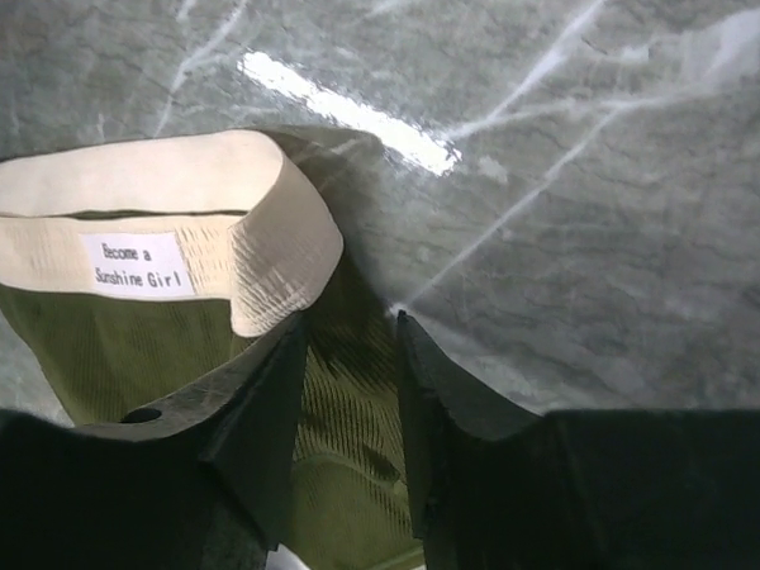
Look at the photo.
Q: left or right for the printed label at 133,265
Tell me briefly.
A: Left.
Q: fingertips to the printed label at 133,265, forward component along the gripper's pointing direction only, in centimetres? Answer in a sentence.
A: That'd be 5.3 centimetres.
